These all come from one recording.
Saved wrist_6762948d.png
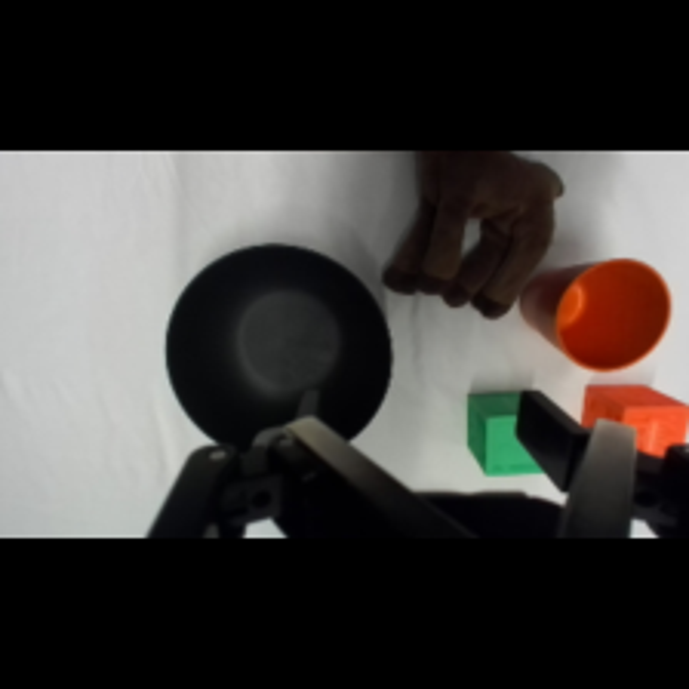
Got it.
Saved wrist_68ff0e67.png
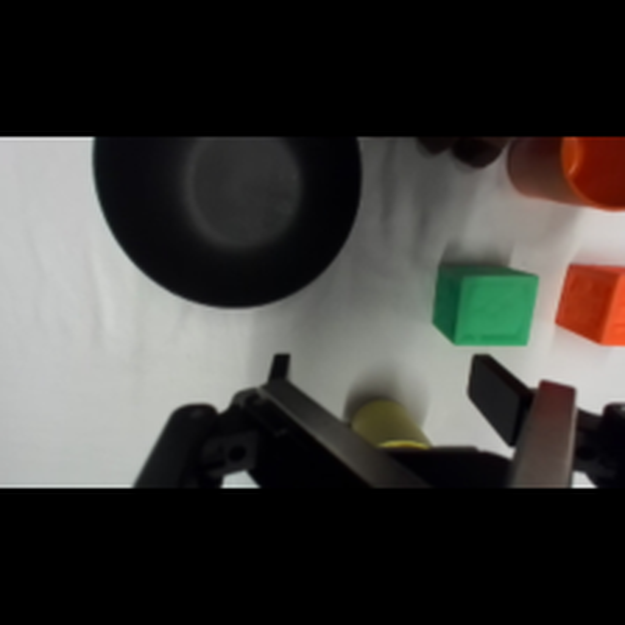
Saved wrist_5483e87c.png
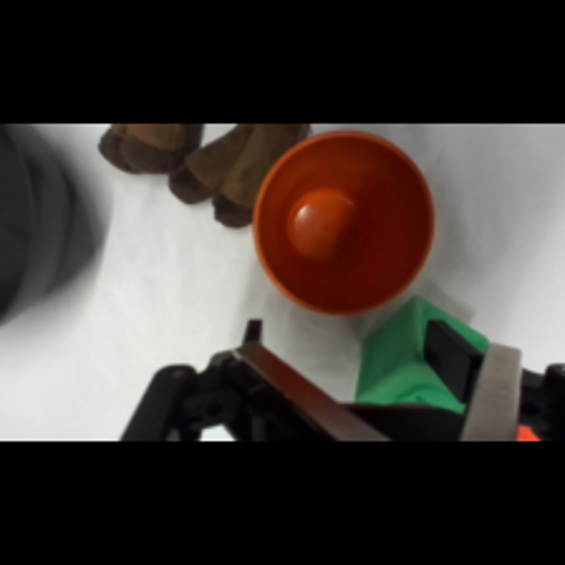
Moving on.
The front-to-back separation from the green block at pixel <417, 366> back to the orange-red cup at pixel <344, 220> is 39 mm.
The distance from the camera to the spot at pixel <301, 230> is 196 mm.
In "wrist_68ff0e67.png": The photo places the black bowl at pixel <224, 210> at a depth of 286 mm.
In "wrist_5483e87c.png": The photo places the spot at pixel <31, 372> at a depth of 236 mm.
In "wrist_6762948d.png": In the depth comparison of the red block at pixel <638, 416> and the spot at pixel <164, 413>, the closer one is the red block at pixel <638, 416>.
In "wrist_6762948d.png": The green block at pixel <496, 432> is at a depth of 314 mm.
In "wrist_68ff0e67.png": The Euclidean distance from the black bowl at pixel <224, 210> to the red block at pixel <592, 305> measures 308 mm.
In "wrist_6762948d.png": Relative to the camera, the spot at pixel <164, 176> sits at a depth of 317 mm.
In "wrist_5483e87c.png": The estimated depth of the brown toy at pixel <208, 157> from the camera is 182 mm.
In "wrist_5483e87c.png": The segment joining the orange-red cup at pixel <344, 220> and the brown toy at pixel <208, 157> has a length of 91 mm.
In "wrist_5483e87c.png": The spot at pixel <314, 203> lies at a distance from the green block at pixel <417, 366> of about 112 mm.
